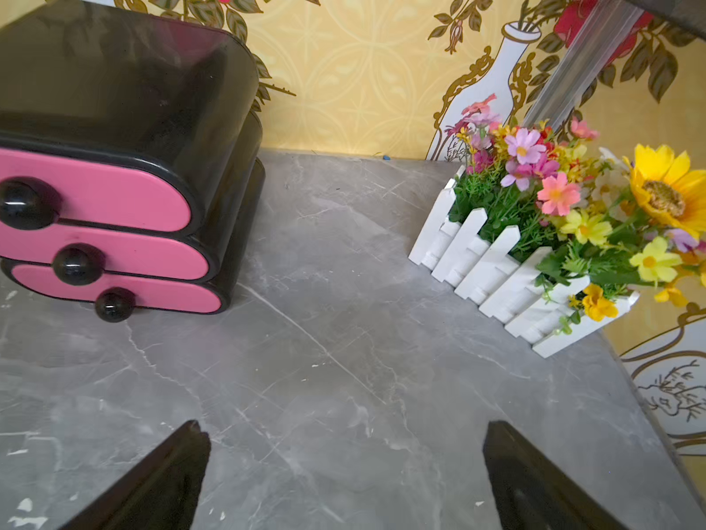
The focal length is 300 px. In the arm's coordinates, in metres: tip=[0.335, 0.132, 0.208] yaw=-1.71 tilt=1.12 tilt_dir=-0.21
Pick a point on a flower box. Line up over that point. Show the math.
Flower box: pixel (501, 270)
Spot straight below the gripper: (306, 480)
Error right in the picture ≈ 0.200 m
Error up in the picture ≈ 0.182 m
Picture right, in the arm's axes = (cos(yaw), sin(yaw)) = (cos(-1.71), sin(-1.71)) = (-0.139, -0.990)
Picture up, in the arm's axes = (-sin(yaw), cos(yaw)) = (0.990, -0.139)
Move = error right × picture right + error up × picture up = 0.200 × (-0.139, -0.990) + 0.182 × (0.990, -0.139) = (0.152, -0.223) m
New position = tip + move = (0.335, 0.132) + (0.152, -0.223) = (0.487, -0.091) m
Length of the move = √(0.152² + (-0.223)²) = 0.270 m
Lined up already (within 0.02 m)? 0.270 ≥ 0.02, so no
